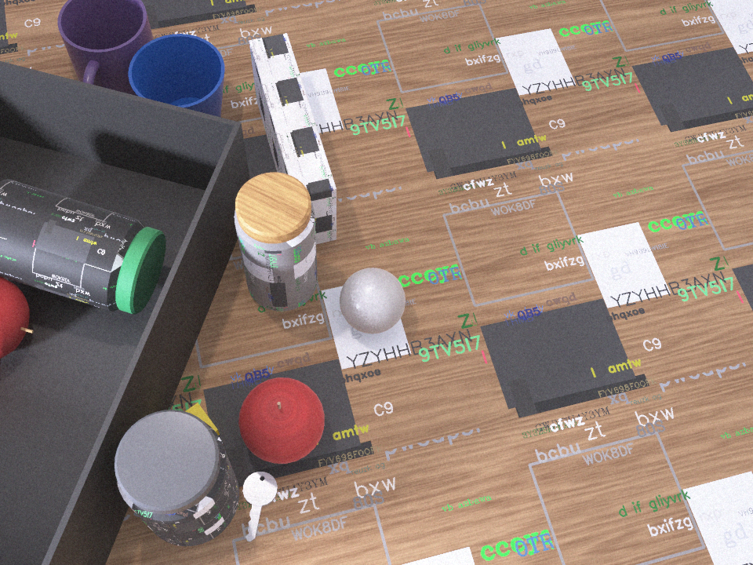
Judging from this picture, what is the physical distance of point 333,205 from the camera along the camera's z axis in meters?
0.762

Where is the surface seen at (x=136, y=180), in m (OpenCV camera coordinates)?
(-0.227, -0.097, 0.833)

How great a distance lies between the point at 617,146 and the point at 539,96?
95mm

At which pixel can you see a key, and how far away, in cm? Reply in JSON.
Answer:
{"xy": [258, 497], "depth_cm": 70.4}

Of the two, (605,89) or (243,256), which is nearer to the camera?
(243,256)

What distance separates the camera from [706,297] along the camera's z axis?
0.805m

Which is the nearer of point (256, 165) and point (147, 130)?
point (147, 130)

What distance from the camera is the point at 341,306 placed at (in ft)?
2.458

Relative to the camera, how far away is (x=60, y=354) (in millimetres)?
752

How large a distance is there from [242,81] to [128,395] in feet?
1.288

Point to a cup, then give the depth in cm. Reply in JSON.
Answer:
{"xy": [180, 73], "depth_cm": 85.3}

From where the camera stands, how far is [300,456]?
27.16 inches

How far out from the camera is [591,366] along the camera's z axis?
770 mm

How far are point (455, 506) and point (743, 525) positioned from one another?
234 millimetres

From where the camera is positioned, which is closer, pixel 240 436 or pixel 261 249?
pixel 261 249

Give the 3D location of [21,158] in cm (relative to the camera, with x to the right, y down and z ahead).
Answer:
(-33.7, -11.7, 83.9)

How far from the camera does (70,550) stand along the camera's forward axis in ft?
1.956

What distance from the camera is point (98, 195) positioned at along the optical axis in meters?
0.824

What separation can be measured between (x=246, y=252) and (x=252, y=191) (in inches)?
2.02
